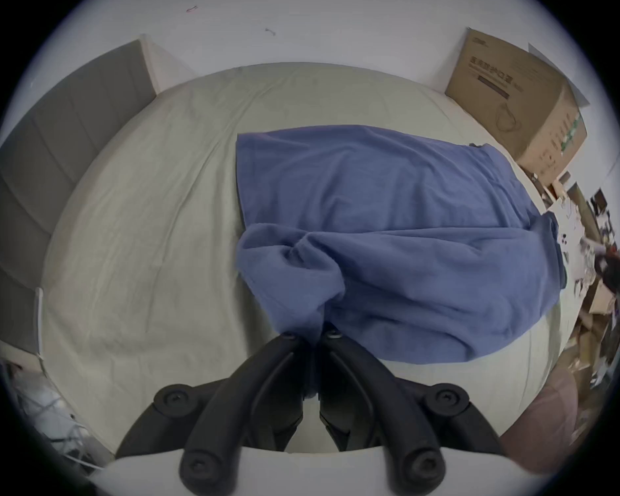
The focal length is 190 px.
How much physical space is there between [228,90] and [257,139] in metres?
0.333

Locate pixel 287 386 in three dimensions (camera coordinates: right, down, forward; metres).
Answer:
(-0.010, 0.060, 0.067)

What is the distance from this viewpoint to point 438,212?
0.174 meters

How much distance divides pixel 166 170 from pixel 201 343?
0.233 metres

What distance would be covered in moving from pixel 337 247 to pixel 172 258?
15.0 centimetres

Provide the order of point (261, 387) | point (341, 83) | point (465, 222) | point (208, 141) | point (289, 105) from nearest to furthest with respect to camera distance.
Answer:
1. point (261, 387)
2. point (465, 222)
3. point (208, 141)
4. point (289, 105)
5. point (341, 83)

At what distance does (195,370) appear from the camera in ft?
0.356

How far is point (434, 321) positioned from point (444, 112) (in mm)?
644

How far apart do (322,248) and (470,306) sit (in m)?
0.138

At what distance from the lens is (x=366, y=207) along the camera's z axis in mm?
166

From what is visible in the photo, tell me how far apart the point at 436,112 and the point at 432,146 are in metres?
0.318

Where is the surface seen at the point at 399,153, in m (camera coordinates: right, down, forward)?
(0.116, -0.123, 0.206)

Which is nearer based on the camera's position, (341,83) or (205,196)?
(205,196)

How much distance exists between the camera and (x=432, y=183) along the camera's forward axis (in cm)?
19.3

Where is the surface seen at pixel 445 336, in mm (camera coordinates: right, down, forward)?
(115, 75, 120)

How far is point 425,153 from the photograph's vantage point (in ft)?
0.697

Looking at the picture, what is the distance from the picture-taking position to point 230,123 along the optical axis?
0.815 feet

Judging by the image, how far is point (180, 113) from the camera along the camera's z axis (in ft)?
0.962

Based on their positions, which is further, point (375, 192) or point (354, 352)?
point (375, 192)

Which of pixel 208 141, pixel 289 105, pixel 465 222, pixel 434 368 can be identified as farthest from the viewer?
pixel 289 105

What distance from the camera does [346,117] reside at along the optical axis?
0.265m

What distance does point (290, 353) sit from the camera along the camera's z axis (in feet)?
0.245

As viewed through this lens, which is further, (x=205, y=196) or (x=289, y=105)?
(x=289, y=105)
